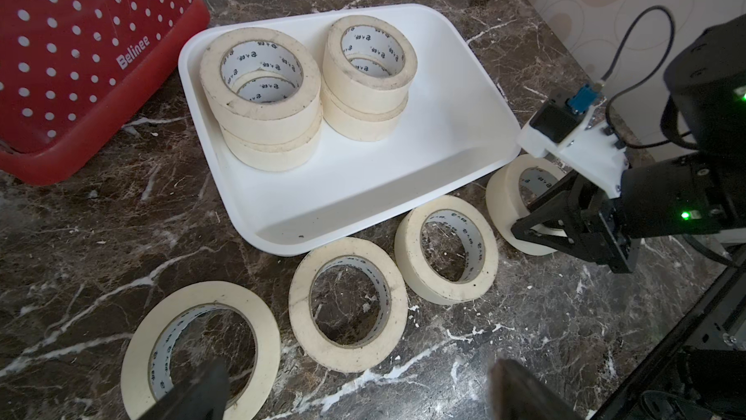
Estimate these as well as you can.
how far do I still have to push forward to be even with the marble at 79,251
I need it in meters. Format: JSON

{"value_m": 0.156}

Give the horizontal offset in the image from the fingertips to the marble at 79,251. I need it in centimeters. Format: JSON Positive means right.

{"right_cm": -26.2}

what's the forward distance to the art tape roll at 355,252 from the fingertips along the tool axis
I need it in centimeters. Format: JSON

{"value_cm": 17.3}

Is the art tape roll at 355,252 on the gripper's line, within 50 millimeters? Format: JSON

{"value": false}

